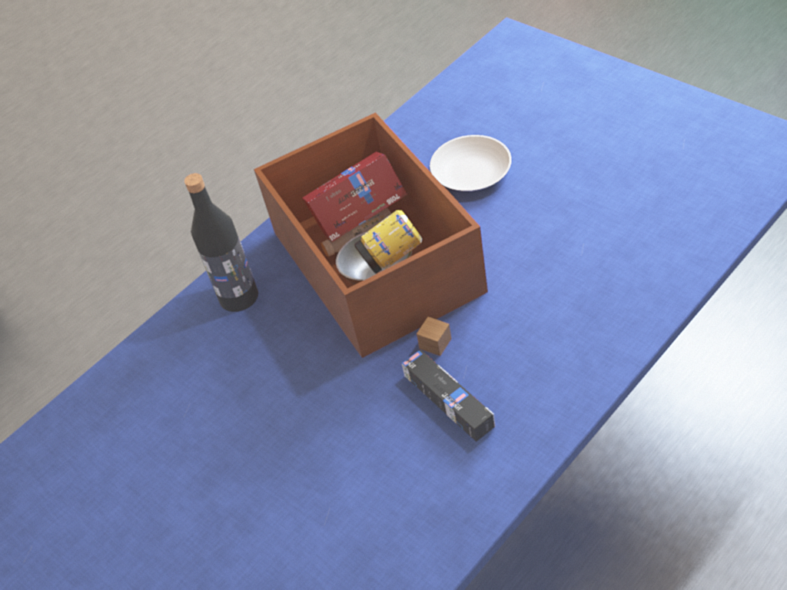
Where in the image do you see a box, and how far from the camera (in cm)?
(449, 395), 171.8 cm

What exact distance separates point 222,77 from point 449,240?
1975 millimetres

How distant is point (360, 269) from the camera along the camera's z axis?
75.65 inches

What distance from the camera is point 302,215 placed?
207.6cm

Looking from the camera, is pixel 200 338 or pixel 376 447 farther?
pixel 200 338

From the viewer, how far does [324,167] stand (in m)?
2.025

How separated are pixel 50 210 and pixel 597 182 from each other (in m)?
1.841

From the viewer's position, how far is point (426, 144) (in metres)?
2.189

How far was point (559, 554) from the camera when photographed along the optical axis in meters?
2.223

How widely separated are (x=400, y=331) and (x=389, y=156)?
37.9 centimetres

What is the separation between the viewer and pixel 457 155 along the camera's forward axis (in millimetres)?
2140

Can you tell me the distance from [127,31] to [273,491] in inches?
100.66

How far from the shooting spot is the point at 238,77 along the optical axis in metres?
3.498

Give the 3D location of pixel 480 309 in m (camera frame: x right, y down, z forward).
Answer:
(0.155, 0.025, 1.877)

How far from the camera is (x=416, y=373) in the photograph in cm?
175.6

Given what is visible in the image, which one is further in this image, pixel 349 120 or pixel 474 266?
pixel 349 120

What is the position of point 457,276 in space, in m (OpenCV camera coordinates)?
(0.111, -0.033, 1.829)

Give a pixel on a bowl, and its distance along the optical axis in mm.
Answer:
[470, 163], 2126 mm

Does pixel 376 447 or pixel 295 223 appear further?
pixel 295 223
